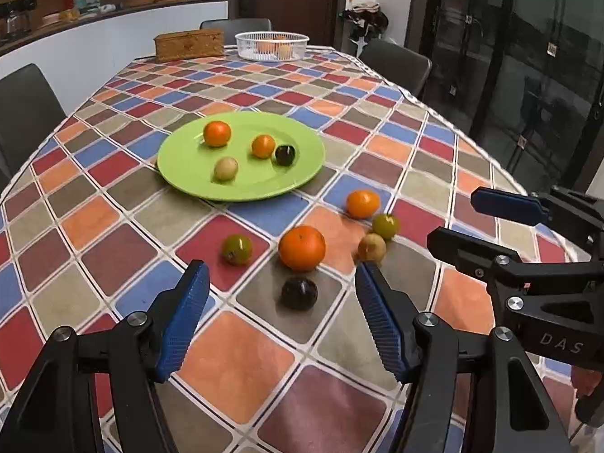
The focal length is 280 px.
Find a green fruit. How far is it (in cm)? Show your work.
Pixel: (237, 249)
Endpoints: (236, 233), (236, 266)
Size in the image = 266 - 233 = 33 px
Real size ≈ 2.8 cm
Depth = focal length * real size / size in the image = 280 * 2.8 / 33 = 23.8 cm
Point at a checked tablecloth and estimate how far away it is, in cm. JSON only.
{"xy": [240, 366], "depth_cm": 16.7}
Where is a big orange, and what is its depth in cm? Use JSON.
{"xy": [302, 248], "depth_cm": 21.9}
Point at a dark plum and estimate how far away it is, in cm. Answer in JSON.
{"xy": [299, 293], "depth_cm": 19.8}
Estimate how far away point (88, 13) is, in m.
1.392
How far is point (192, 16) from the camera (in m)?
1.574
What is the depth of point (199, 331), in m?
0.186
